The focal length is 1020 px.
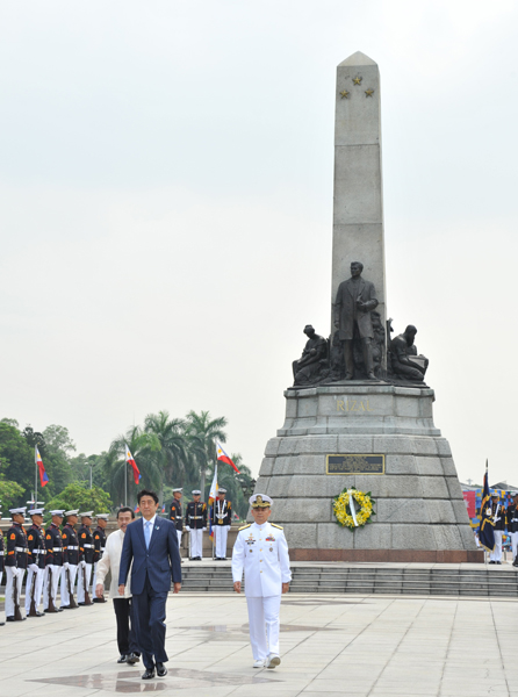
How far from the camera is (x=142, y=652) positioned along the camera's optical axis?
28.9ft

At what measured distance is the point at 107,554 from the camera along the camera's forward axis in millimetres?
10367

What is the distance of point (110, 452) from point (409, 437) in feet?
147

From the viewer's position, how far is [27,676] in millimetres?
8914

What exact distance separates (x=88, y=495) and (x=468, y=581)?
51.6m

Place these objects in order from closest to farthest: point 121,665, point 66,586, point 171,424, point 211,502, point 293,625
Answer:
1. point 121,665
2. point 293,625
3. point 66,586
4. point 211,502
5. point 171,424

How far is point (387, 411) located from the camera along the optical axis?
21906mm

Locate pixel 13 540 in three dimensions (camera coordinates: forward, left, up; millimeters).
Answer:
(14484, 3489, -2730)

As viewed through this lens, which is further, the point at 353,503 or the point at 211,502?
the point at 211,502

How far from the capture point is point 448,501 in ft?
69.5

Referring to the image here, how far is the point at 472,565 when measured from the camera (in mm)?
19938

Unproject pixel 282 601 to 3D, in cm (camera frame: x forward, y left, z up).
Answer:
(1630, -38, -404)

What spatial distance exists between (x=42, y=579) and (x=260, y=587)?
690 centimetres

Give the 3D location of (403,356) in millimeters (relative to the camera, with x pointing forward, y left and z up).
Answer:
(22891, -3246, -169)

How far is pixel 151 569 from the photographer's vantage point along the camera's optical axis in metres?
9.12

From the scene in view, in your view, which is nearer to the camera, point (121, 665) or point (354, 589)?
point (121, 665)

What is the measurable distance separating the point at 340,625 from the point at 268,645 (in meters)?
3.58

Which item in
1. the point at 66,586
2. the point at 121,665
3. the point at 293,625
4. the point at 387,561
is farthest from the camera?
the point at 387,561

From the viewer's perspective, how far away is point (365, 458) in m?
21.2

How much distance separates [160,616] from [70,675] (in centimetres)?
96

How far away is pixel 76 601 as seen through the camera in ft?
56.8

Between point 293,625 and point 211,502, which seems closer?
point 293,625

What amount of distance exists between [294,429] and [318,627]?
1004cm
